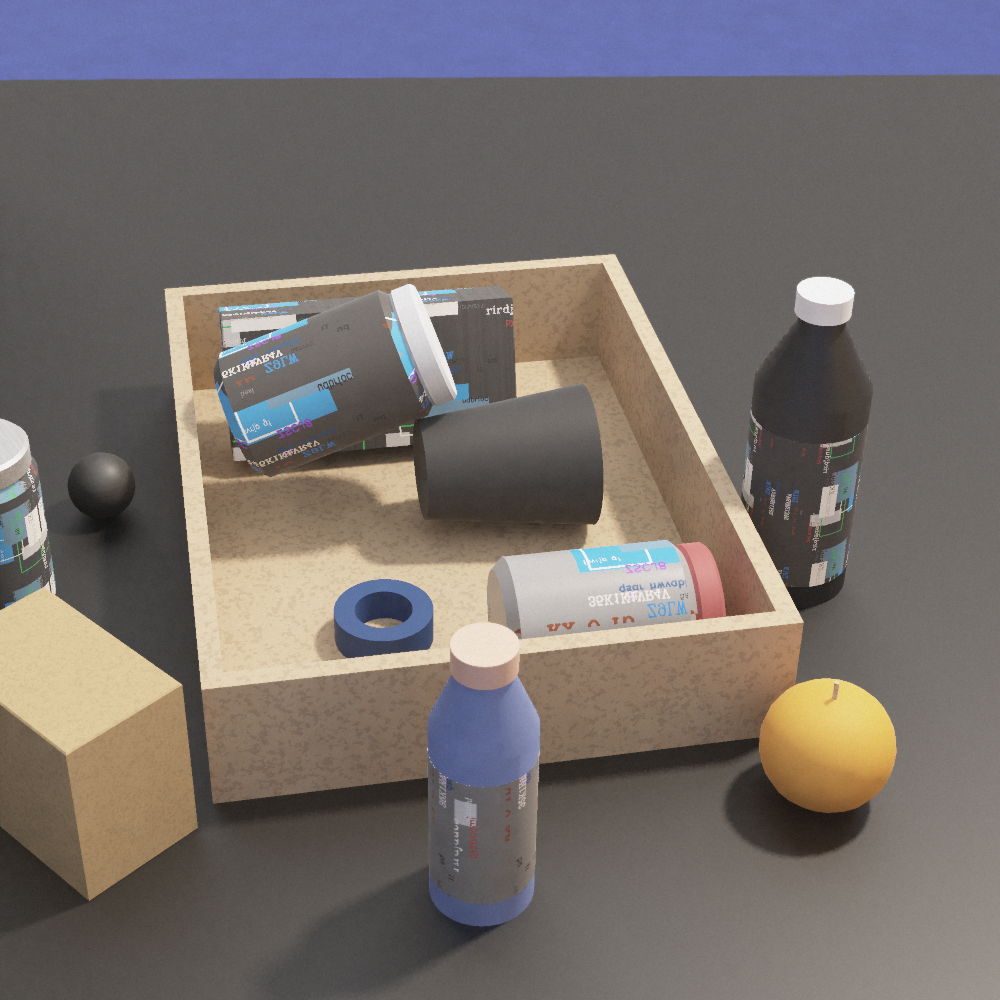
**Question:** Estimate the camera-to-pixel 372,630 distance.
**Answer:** 101.1 centimetres

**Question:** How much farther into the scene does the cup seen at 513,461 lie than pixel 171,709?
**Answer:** 20.4 centimetres

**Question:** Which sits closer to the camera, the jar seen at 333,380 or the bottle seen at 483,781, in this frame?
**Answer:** the bottle

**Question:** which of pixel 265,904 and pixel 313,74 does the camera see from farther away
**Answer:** pixel 313,74

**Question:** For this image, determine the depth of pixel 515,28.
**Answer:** 353.7 centimetres

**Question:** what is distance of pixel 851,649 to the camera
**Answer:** 103.8 centimetres

